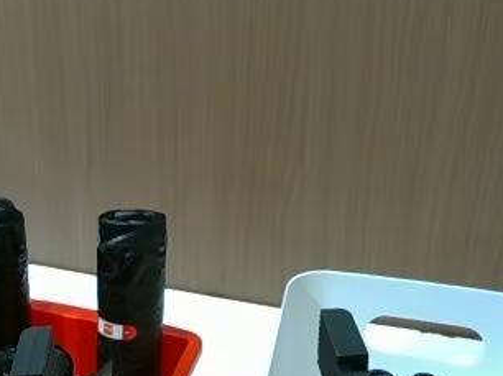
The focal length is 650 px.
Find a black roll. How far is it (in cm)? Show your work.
Pixel: (130, 256)
Edge pixels: (99, 328), (160, 328)
Span in pixels = 160 - 99 = 61 px
True span ≈ 4.1 cm
Depth = focal length · true span / span in pixels = 650 · 4.1 / 61 = 43.7 cm
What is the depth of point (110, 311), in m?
0.425
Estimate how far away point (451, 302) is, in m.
0.439
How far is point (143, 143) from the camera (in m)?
0.622
